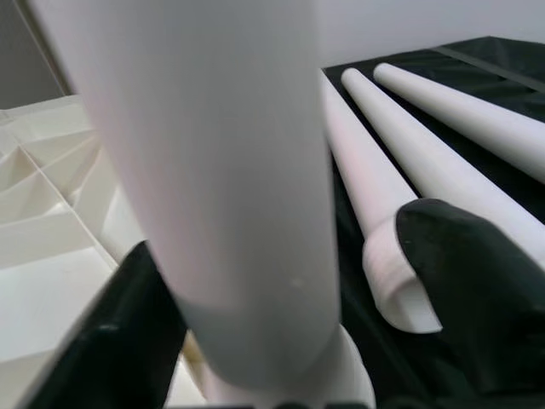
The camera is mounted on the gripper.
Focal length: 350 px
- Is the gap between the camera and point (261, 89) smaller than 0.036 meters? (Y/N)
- N
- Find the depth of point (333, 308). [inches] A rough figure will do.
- It's 3 inches away.
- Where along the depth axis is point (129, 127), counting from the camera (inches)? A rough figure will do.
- That's 2 inches.
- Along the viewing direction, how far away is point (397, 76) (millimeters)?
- Approximately 420 millimeters.
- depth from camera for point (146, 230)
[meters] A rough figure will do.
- Looks like 0.06 meters.
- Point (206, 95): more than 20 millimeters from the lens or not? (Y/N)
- Y
